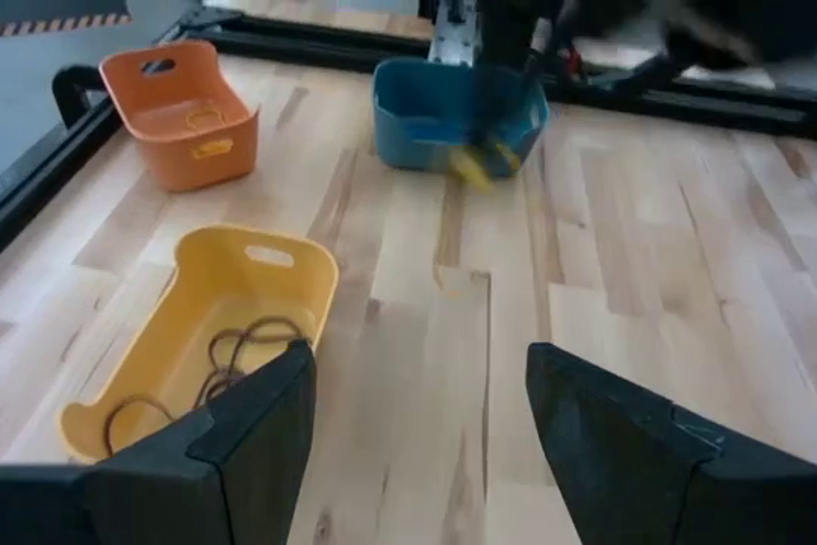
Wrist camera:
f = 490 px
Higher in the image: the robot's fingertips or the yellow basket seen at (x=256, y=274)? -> The yellow basket seen at (x=256, y=274).
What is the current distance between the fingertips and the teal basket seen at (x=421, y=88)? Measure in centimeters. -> Around 42.5cm.
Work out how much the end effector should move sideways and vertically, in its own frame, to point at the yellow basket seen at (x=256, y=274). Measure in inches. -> Left 3.7in / down 2.2in.
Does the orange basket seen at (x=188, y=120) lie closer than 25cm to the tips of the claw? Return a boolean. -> False
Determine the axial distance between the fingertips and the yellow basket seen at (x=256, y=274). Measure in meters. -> Around 0.211m.
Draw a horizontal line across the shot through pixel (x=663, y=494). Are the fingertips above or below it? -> Above.
